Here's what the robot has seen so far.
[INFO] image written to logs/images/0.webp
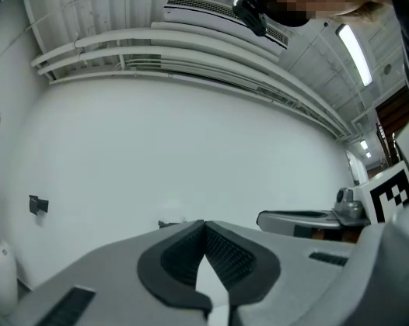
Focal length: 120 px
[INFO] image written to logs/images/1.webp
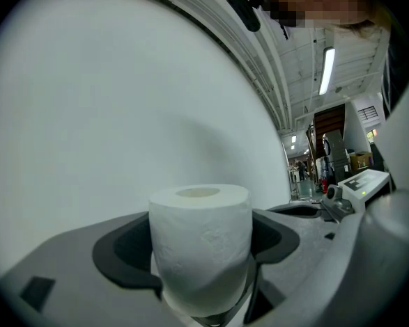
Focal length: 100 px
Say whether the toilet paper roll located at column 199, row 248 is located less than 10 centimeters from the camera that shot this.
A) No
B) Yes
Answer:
B)
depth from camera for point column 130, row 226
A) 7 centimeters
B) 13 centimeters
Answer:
A)
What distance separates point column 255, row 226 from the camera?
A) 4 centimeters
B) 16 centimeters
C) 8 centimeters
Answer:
C)
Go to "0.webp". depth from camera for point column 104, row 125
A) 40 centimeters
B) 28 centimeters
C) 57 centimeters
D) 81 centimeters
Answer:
D)
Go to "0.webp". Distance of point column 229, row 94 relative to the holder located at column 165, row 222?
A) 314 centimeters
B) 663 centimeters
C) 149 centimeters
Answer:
C)
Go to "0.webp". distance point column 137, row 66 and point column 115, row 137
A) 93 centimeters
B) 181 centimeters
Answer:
A)
